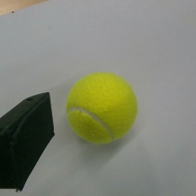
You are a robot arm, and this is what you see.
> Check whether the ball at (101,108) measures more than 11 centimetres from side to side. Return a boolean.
false
